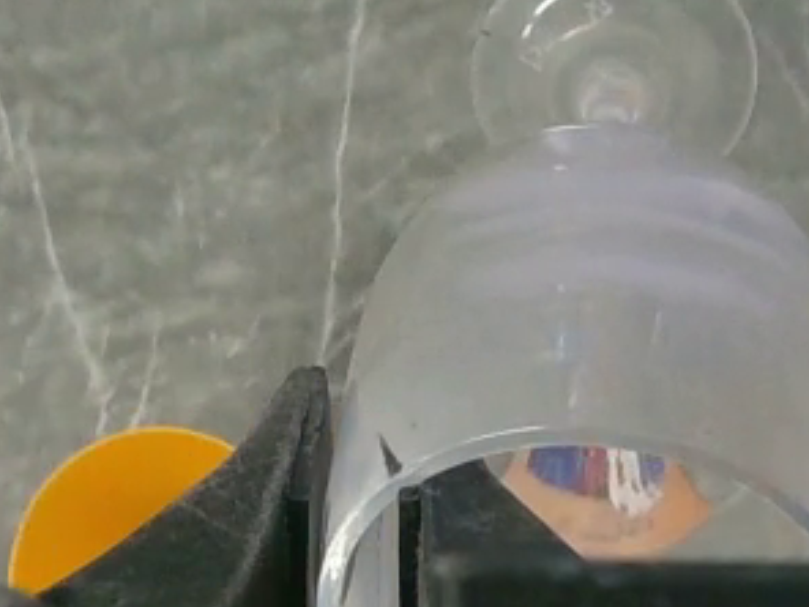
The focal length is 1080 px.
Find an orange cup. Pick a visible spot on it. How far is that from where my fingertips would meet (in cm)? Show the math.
Where the fingertips would meet: at (399, 395), depth ≈ 14.9 cm
Orange cup: at (138, 471), depth ≈ 32.3 cm
Forward = object depth - fingertip depth = 32.3 - 14.9 = 17.4 cm
Right of the fingertips ≈ -8.2 cm
Down from the fingertips ≈ 4.3 cm
Total distance = sqrt(forward^2 + right^2 + down^2) = sqrt(17.4^2 + (-8.2)^2 + 4.3^2) = 19.7 cm
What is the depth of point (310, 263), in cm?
48.7
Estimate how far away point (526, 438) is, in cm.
11.0
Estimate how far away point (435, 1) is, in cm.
51.3
